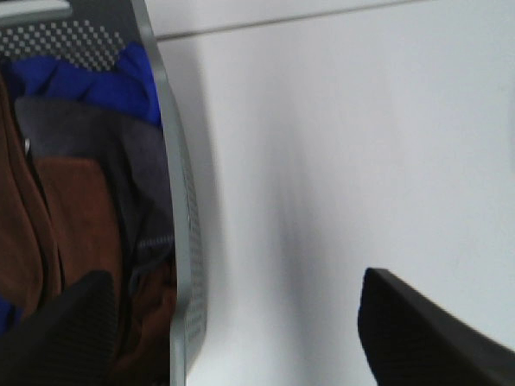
the grey basket located at (177, 217) z-depth:
12.1 inches.
the grey basket located at (177, 217) L/R:
Left.
